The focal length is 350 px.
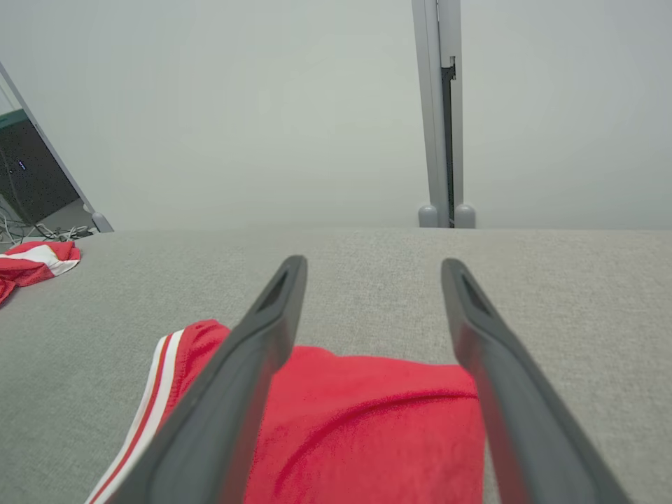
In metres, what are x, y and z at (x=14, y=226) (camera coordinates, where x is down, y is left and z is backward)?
(-0.122, 1.522, -1.744)

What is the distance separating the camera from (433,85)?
1.752 ft

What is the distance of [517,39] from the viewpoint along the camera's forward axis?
450 millimetres

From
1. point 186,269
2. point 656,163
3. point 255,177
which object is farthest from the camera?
point 255,177

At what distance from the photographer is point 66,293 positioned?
43.9 cm

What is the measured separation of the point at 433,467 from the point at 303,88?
0.62 metres

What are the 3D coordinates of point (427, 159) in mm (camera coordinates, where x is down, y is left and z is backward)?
(-170, -166, -606)

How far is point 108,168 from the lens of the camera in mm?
942

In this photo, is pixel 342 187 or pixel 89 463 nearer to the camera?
pixel 89 463

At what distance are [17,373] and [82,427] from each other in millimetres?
126

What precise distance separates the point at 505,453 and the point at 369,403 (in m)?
0.12

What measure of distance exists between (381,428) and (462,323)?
110 mm

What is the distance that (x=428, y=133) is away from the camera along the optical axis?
1.903 feet

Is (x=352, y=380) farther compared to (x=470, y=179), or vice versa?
(x=470, y=179)

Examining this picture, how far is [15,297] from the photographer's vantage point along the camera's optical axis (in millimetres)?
467

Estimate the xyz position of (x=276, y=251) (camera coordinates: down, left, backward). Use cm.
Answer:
(-0.1, 6.8, -41.1)

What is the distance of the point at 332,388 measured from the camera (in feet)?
0.62

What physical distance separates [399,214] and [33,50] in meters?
0.90

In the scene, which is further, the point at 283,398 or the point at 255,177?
the point at 255,177

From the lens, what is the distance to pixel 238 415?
0.07 metres

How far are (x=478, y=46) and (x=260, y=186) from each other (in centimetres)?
51.3

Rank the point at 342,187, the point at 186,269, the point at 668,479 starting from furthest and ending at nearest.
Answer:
1. the point at 342,187
2. the point at 186,269
3. the point at 668,479

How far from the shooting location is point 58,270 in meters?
0.49
